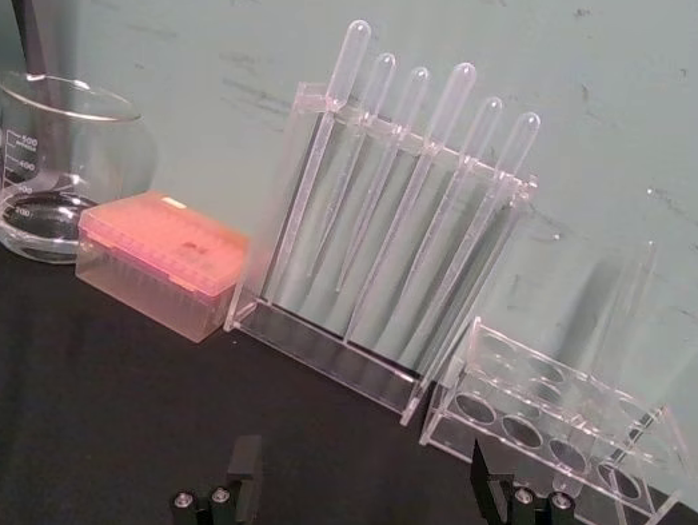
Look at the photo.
the spot at (19, 409) distance from viewpoint ... 11 inches
the spot at (626, 14) camera range ... 13 inches
the spot at (430, 143)/the spot at (315, 486) closer to camera ... the spot at (315, 486)
the spot at (522, 243) distance from lens ... 15 inches
